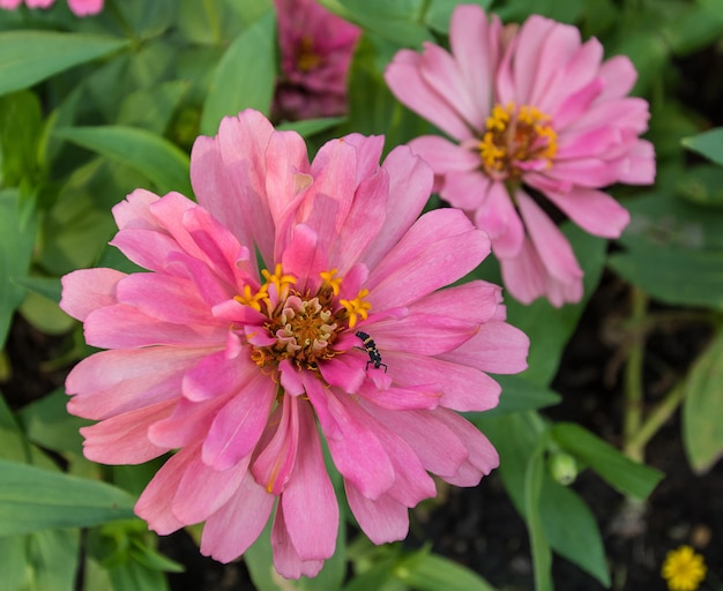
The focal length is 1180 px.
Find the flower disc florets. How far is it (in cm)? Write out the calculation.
Pixel: (299, 320)
Edge pixels: (247, 335), (370, 304)
Apparent span = sqrt((370 - 247)^2 + (335 - 304)^2) = 127 px
Actual span ≈ 2.3 cm
Distance from the camera = focal length * actual span / apparent span = 1180 * 2.3 / 127 = 21.4 cm
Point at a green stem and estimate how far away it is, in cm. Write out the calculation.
Pixel: (634, 382)
Edge pixels: (632, 458), (636, 287)
Apparent span = sqrt((636 - 632)^2 + (458 - 287)^2) = 171 px
Actual span ≈ 5.3 cm
Distance from the camera = focal length * actual span / apparent span = 1180 * 5.3 / 171 = 36.6 cm
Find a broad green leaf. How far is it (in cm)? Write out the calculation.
Pixel: (136, 152)
Edge pixels: (54, 129), (188, 177)
Apparent span = sqrt((188 - 54)^2 + (177 - 129)^2) = 142 px
Actual span ≈ 3.0 cm
Distance from the camera = focal length * actual span / apparent span = 1180 * 3.0 / 142 = 24.9 cm
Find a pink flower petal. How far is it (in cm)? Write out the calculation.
Pixel: (310, 496)
Edge pixels: (304, 403), (313, 559)
Apparent span = sqrt((313 - 304)^2 + (559 - 403)^2) = 156 px
Actual span ≈ 2.7 cm
Distance from the camera = focal length * actual span / apparent span = 1180 * 2.7 / 156 = 20.4 cm
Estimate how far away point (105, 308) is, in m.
0.195
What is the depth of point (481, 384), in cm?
20.8
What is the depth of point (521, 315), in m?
0.297
